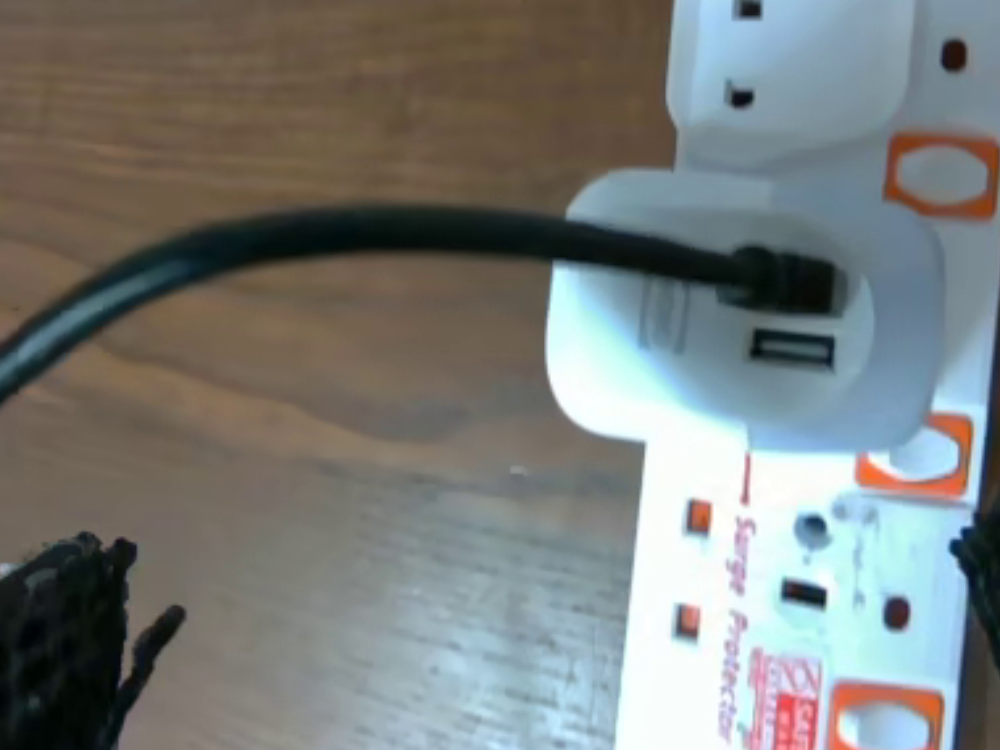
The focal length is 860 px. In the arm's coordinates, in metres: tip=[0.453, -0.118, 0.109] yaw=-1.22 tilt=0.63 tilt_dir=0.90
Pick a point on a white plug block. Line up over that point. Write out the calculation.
White plug block: at (735, 335)
Spot straight below the gripper: (675, 480)
Offset right in the picture ≈ 0.017 m
Offset up in the picture ≈ 0.030 m
Picture right, in the arm's axes = (cos(yaw), sin(yaw)) = (cos(-1.22), sin(-1.22)) = (0.344, -0.939)
Picture up, in the arm's axes = (-sin(yaw), cos(yaw)) = (0.939, 0.344)
Move = offset right × picture right + offset up × picture up = 0.017 × (0.344, -0.939) + 0.030 × (0.939, 0.344) = (0.034, -0.006) m
New position = tip + move = (0.453, -0.118) + (0.034, -0.006) = (0.487, -0.124) m
Distance to move = √(0.034² + (-0.006)²) = 0.035 m
Lined up to begin with (within 0.02 m)? 0.035 ≥ 0.02, so no
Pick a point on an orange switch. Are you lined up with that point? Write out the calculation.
Orange switch: at (943, 177)
Spot straight below the gripper: (675, 480)
Offset right in the picture ≈ 0.054 m
Offset up in the picture ≈ 0.061 m
Picture right, in the arm's axes = (cos(yaw), sin(yaw)) = (cos(-1.22), sin(-1.22)) = (0.344, -0.939)
Picture up, in the arm's axes = (-sin(yaw), cos(yaw)) = (0.939, 0.344)
Move = offset right × picture right + offset up × picture up = 0.054 × (0.344, -0.939) + 0.061 × (0.939, 0.344) = (0.076, -0.030) m
New position = tip + move = (0.453, -0.118) + (0.076, -0.030) = (0.529, -0.148) m
Distance to move = √(0.076² + (-0.030)²) = 0.082 m
Lined up (within 0.02 m)? 0.082 ≥ 0.02, so no
